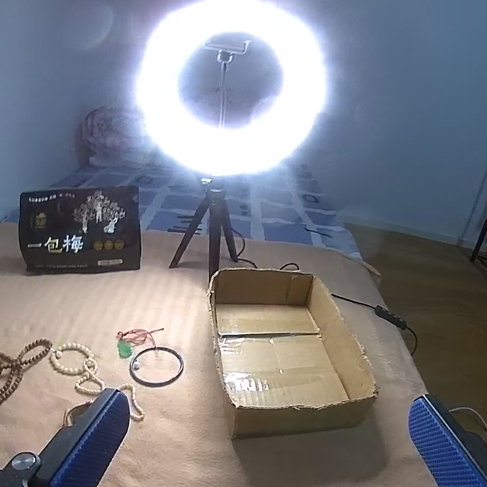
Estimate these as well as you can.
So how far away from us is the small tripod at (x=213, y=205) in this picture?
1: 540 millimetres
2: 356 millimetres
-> 1: 540 millimetres
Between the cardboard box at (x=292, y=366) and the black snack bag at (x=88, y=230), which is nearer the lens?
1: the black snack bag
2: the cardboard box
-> 2: the cardboard box
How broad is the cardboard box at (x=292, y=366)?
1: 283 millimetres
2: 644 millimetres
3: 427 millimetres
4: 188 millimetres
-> 4: 188 millimetres
